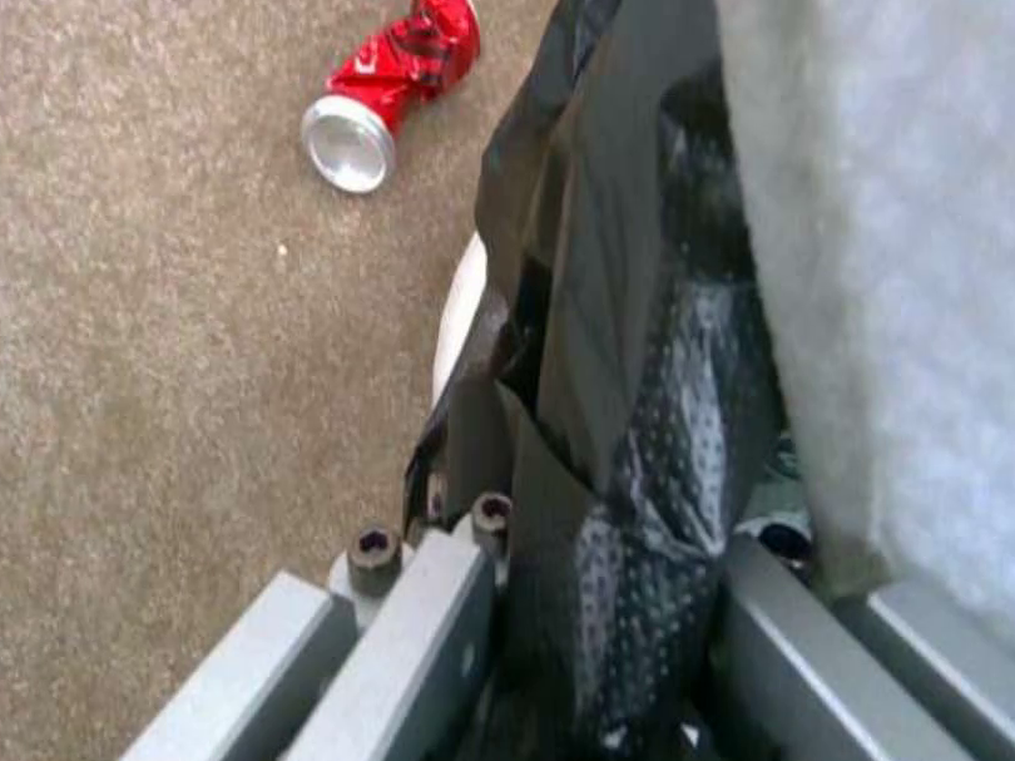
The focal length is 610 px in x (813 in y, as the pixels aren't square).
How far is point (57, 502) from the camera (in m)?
0.295
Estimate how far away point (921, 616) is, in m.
0.075
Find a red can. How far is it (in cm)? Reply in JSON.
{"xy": [391, 72], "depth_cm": 35.5}
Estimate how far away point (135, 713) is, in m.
0.283
